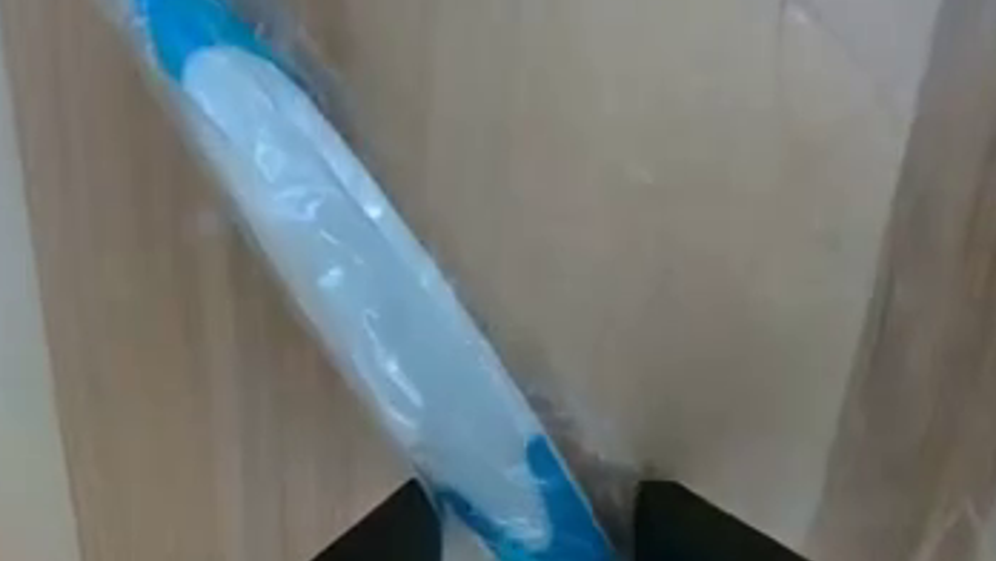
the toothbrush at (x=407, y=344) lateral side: Left
